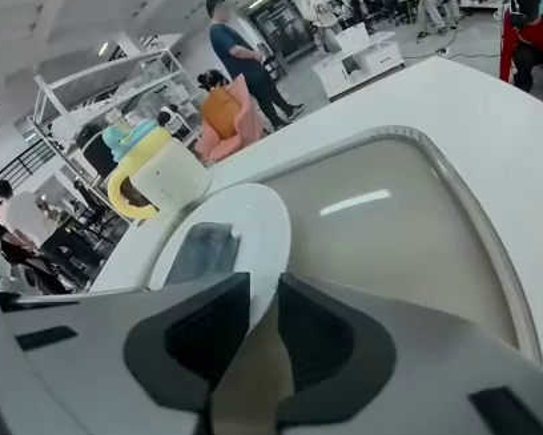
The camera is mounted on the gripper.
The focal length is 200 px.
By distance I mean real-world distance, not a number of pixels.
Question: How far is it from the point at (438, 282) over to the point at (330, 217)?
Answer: 9.0 centimetres

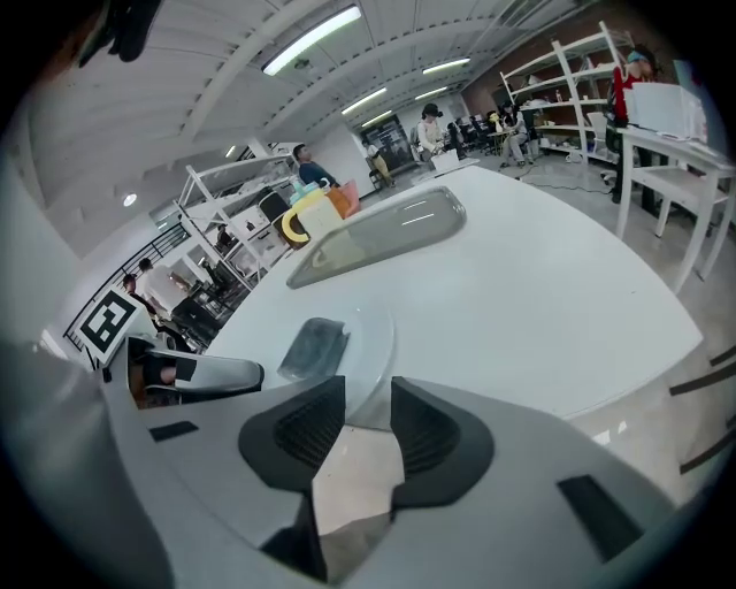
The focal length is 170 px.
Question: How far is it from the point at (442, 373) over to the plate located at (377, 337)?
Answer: 6.4 centimetres

